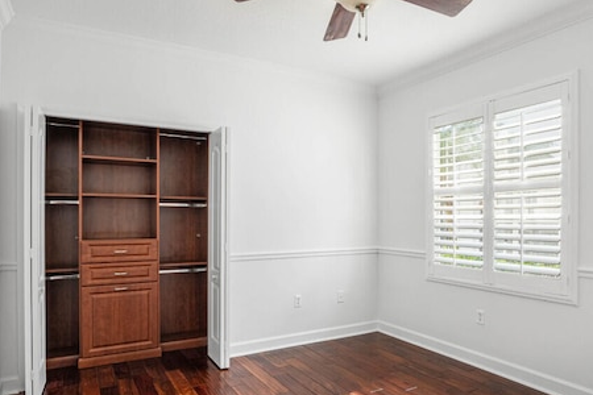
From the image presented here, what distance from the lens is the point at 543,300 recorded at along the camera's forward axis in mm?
3162

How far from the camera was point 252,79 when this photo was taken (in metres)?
4.14

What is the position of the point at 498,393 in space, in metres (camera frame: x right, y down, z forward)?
(1.47, 1.43, 3.06)

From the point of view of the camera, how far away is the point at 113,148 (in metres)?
3.81

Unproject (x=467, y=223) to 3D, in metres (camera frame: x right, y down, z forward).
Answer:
(1.50, 0.23, 3.75)

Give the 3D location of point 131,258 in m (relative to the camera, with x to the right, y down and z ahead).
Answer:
(-1.43, 0.53, 3.63)

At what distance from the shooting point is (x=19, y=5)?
3054 millimetres

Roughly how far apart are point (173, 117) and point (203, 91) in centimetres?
38

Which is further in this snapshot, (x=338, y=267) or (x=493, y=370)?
(x=338, y=267)

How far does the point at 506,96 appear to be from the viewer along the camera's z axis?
3.48 meters

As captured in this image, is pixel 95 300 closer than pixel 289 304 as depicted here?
Yes

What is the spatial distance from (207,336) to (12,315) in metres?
1.59

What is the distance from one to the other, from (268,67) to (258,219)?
4.88 ft

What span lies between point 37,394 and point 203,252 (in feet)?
5.93

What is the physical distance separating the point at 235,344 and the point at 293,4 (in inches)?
114

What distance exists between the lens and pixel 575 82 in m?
3.03

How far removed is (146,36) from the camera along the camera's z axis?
3583 millimetres

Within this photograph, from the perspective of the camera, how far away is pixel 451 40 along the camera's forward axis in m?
3.63

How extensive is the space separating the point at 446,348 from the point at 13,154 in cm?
393

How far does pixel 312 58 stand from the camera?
4.08 m

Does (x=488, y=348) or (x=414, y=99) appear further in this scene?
(x=414, y=99)
